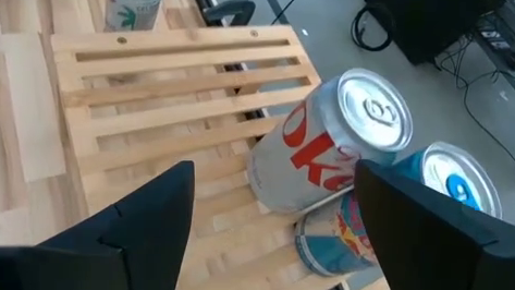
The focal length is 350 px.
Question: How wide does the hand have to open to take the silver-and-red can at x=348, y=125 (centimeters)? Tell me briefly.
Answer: Roughly 5.8 cm.

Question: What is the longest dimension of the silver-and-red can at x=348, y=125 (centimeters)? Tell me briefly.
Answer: Roughly 12.8 cm at its longest.

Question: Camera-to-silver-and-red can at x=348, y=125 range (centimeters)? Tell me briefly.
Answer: Depth: 19.4 cm.

